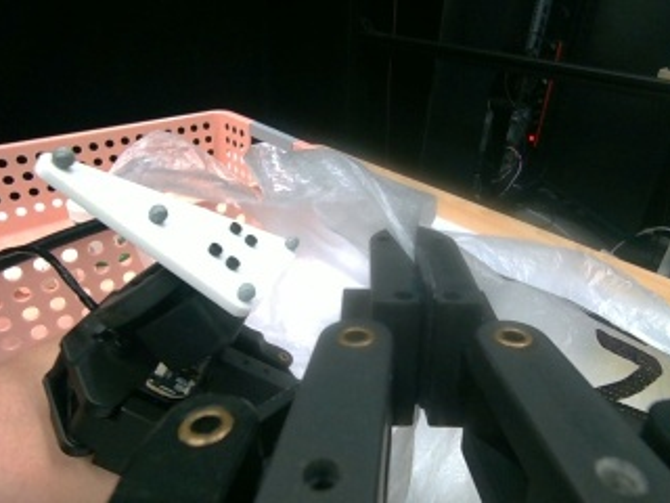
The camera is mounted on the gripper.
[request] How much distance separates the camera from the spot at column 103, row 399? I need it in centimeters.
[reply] About 15.2 centimeters.
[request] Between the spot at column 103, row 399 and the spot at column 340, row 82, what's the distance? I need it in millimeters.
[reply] approx 1456 millimeters
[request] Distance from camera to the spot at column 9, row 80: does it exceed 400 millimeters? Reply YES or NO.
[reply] YES
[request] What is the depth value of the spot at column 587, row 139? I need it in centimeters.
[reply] Roughly 166.9 centimeters from the viewpoint.
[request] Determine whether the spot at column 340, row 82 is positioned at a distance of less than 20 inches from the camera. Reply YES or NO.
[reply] NO
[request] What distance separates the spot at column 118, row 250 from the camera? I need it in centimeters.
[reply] Depth: 31.8 centimeters.
